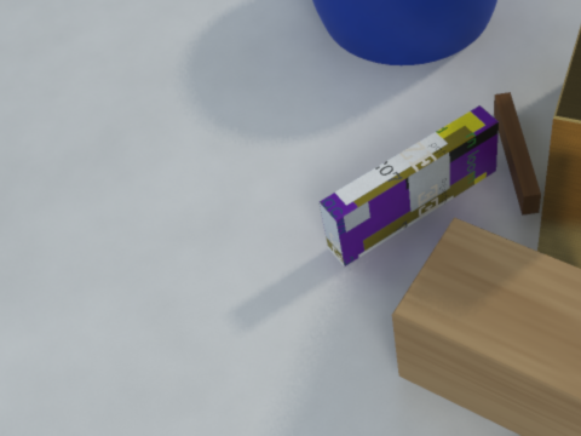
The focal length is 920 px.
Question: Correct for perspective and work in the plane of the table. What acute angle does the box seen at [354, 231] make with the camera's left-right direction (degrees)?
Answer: 32

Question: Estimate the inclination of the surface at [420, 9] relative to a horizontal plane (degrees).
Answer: 88

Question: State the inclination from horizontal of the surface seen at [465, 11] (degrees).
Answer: 85

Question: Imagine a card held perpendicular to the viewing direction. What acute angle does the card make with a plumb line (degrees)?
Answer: 52

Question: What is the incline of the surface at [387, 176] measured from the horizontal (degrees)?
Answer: 0

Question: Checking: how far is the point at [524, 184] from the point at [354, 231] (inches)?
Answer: 3.4

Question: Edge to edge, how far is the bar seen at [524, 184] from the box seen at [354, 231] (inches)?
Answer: 0.3

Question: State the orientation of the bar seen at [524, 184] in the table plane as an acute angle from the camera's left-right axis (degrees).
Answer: 86

